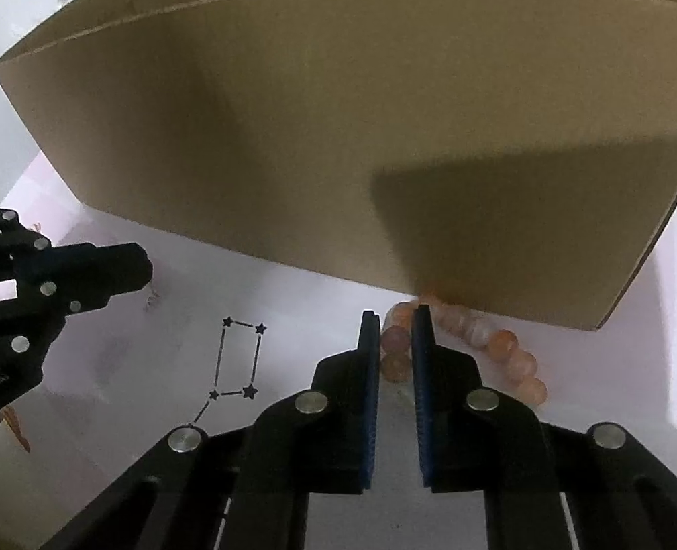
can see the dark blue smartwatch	no
depth at the cardboard box at (396, 129) (cm)	8.4
the surface at (337, 68) camera range (cm)	7.5
